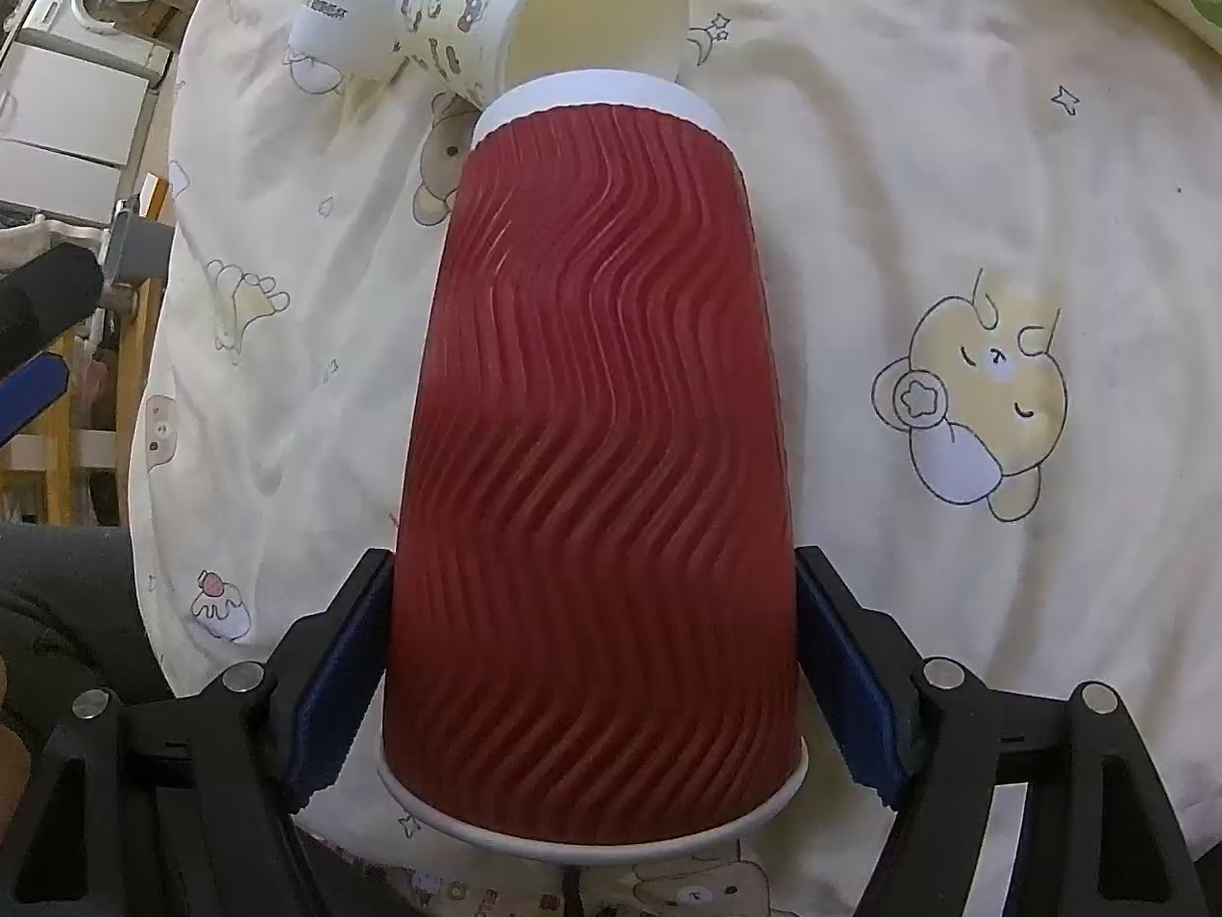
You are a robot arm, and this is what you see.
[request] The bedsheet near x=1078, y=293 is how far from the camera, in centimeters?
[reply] 10.5 cm
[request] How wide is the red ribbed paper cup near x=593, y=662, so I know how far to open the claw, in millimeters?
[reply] 64 mm
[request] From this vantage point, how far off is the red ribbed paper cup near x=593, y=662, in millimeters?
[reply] 76 mm
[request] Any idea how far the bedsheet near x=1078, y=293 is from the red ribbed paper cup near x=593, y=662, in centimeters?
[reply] 13.5 cm
